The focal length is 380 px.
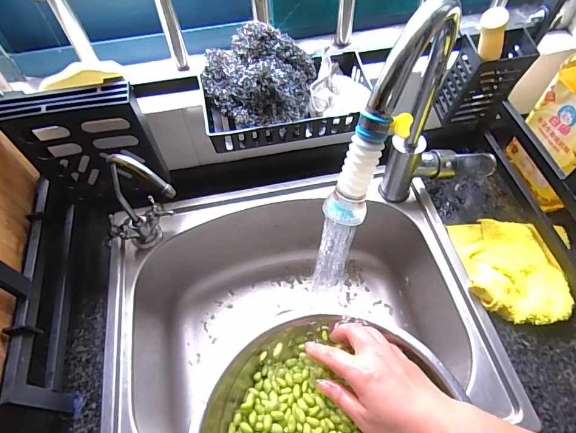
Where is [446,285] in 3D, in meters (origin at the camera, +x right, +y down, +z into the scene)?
(0.220, 0.096, 0.523)

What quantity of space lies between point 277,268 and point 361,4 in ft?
1.515

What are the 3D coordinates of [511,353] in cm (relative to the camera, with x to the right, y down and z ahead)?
(27.8, 17.0, 46.9)

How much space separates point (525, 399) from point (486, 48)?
399 mm

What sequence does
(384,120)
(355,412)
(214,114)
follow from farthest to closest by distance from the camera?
1. (214,114)
2. (355,412)
3. (384,120)

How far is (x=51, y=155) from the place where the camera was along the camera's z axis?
0.449 m

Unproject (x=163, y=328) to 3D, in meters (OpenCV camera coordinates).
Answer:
(-0.205, 0.184, 0.619)

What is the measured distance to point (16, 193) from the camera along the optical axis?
433 millimetres

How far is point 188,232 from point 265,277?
0.197 metres

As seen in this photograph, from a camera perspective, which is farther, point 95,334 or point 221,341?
point 221,341

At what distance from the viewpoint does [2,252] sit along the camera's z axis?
1.288ft

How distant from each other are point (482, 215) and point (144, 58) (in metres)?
0.556

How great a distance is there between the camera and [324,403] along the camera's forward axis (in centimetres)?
38.2

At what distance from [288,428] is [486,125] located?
1.704 ft

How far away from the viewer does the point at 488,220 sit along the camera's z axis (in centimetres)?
56.0

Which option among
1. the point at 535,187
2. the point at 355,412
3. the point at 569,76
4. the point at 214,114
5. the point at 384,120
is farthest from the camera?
the point at 535,187

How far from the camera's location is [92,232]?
571 millimetres

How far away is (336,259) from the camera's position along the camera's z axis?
39.5 centimetres

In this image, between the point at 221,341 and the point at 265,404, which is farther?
the point at 221,341

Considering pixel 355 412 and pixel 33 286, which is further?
pixel 33 286

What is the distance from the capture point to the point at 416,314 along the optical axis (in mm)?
638

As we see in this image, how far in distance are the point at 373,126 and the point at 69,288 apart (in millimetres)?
422

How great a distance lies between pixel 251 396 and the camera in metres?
0.386
